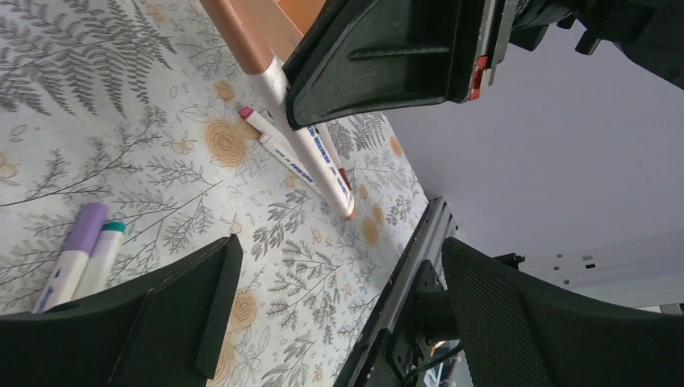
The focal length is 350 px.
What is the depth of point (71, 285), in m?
0.18
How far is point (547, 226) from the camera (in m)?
0.68
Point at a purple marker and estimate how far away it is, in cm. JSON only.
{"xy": [77, 249], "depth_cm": 18.5}
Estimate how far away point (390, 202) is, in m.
0.53
